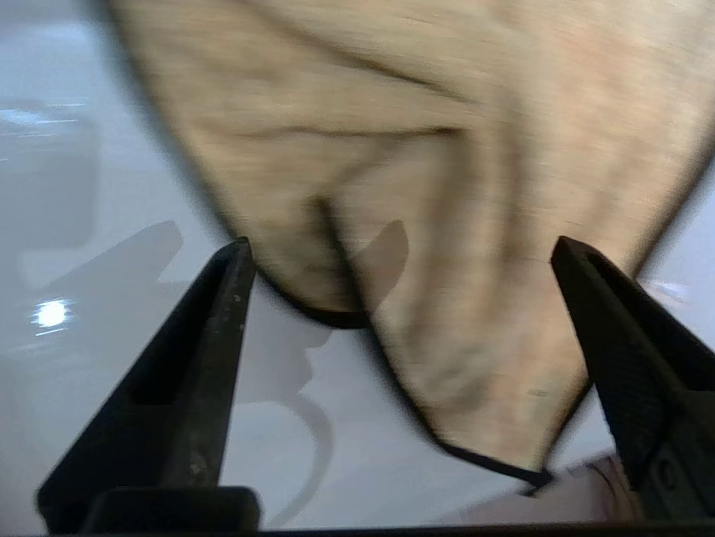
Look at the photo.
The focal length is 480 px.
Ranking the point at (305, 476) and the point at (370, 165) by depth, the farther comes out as the point at (305, 476).
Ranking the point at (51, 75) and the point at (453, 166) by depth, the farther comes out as the point at (453, 166).
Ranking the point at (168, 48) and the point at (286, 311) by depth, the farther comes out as the point at (286, 311).
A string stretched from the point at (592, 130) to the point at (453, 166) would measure 0.06 m.
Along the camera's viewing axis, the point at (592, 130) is 0.19 m out.
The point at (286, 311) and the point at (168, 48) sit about 0.10 m from each other.
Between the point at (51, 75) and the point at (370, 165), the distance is 0.11 m.
